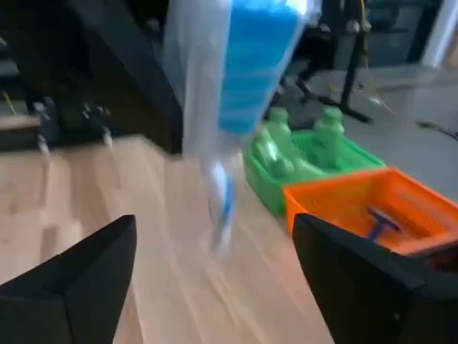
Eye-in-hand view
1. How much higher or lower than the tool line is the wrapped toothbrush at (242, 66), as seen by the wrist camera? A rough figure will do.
I'd say 5 centimeters up.
